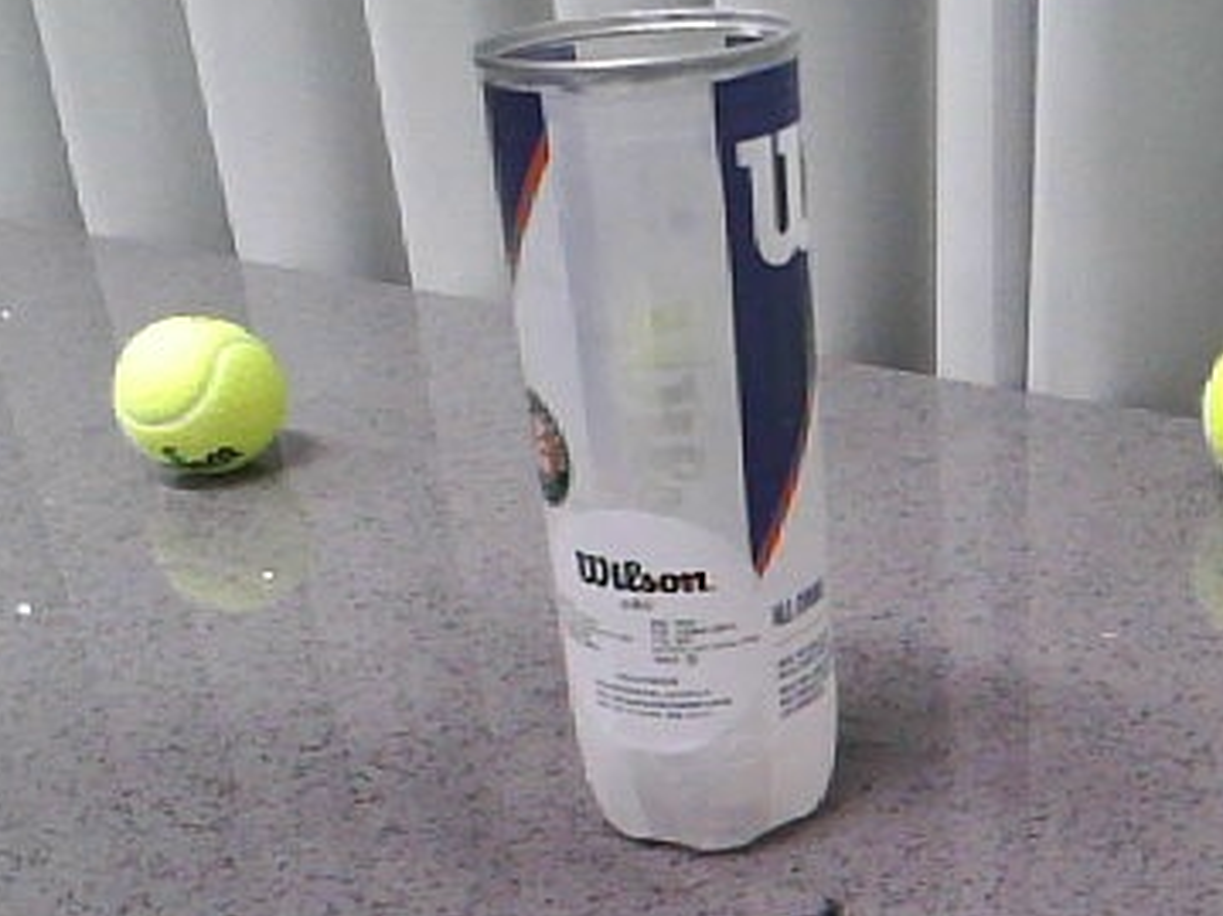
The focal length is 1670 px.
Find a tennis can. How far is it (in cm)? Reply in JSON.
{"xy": [642, 127], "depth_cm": 35.8}
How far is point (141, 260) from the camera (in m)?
1.056
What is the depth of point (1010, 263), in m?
0.750
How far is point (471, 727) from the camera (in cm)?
52.3
